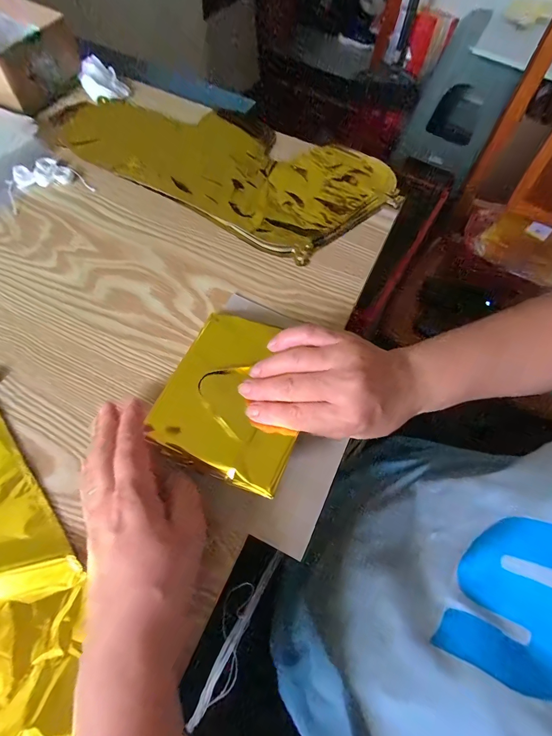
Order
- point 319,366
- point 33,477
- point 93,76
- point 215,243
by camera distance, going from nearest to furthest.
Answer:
1. point 319,366
2. point 33,477
3. point 215,243
4. point 93,76

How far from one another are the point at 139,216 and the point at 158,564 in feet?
1.21

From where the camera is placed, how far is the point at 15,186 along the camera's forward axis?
415 millimetres

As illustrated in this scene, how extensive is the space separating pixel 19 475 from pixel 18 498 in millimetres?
18

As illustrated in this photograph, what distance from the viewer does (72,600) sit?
24.5cm

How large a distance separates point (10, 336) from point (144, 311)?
12.5 cm

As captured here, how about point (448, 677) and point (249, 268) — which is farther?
point (249, 268)

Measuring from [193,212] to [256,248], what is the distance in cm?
9.3

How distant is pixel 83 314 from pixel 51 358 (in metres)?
0.05

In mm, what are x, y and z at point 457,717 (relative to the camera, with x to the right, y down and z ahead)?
(77, 149, 151)

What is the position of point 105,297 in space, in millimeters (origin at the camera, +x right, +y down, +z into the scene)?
(-175, -73, 362)

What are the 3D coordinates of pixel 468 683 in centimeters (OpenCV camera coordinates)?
(8.4, 13.8, 15.4)

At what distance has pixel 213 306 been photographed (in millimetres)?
363

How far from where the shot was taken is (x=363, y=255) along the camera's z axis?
0.40m

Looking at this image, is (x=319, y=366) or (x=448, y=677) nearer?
(x=448, y=677)

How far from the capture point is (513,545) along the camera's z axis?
179mm

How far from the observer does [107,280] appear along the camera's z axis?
1.216ft

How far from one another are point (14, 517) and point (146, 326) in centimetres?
18.8

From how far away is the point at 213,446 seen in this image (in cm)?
27.0

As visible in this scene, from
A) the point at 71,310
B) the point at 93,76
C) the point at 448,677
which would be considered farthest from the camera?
the point at 93,76

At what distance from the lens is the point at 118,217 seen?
41.0 centimetres

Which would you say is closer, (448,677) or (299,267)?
(448,677)

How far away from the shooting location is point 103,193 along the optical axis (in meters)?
0.43
